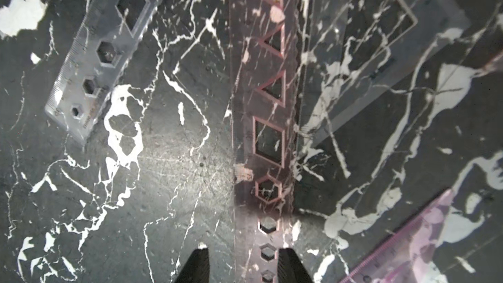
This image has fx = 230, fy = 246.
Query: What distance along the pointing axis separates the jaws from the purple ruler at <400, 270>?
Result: 1.6 centimetres.
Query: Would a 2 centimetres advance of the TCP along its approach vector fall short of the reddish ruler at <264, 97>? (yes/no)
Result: Yes.
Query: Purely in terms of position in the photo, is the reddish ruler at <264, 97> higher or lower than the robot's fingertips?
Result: Higher.
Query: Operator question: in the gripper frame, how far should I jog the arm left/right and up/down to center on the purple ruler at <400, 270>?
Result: 7.6 centimetres to the right / 2.8 centimetres down.
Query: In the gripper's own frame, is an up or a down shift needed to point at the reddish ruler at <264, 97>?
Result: Up.
